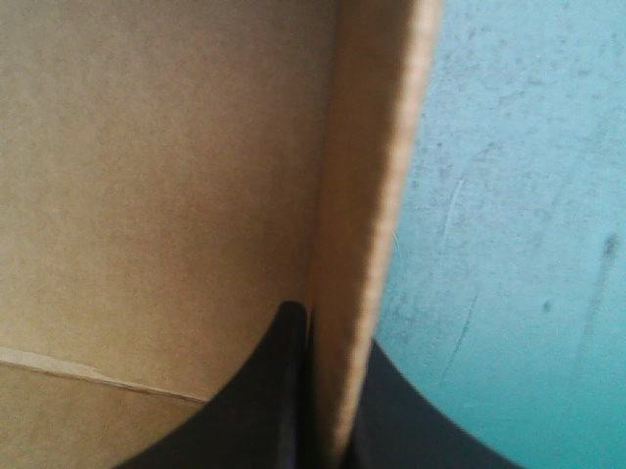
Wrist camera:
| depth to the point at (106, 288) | 20.9 centimeters |
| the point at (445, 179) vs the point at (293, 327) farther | the point at (445, 179) |
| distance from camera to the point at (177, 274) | 20.7 centimeters |
